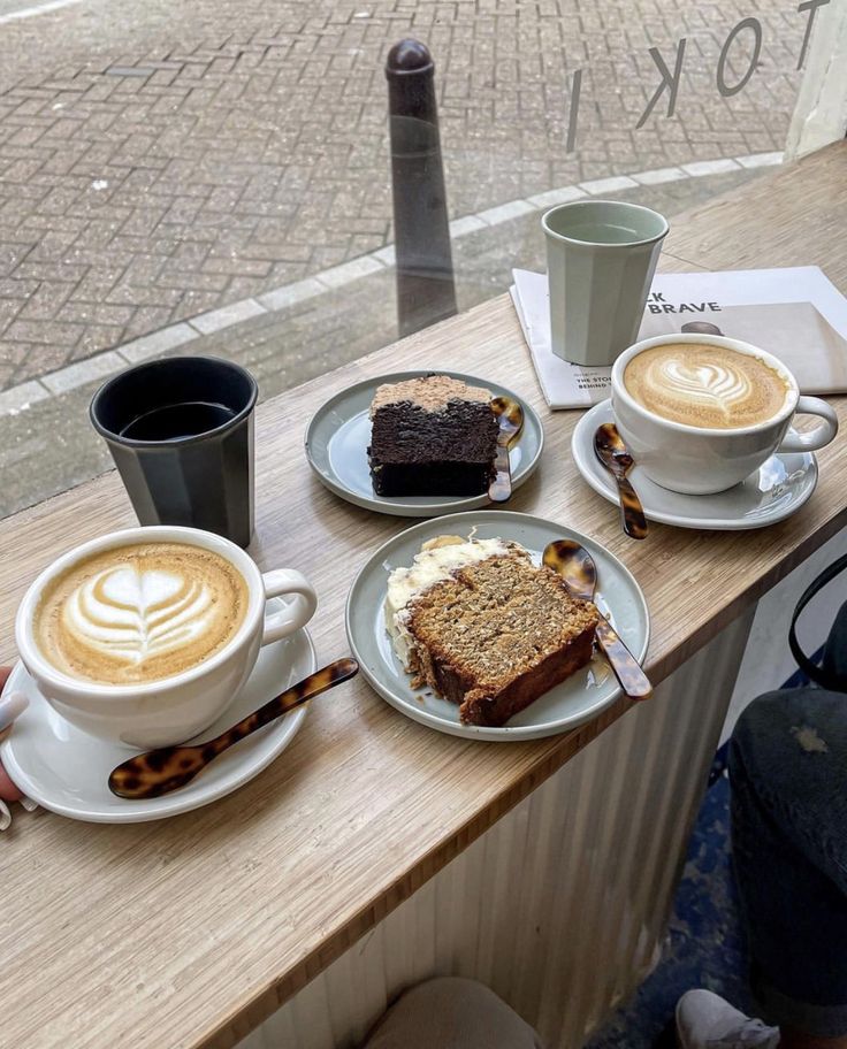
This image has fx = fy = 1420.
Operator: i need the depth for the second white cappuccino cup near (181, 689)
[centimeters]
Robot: 61.3 cm
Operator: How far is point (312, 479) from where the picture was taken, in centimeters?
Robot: 81.9 cm
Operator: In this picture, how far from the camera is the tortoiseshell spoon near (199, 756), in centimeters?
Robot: 64.7 cm
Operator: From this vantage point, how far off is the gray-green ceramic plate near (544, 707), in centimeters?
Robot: 67.7 cm
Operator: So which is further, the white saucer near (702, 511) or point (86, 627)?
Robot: the white saucer near (702, 511)
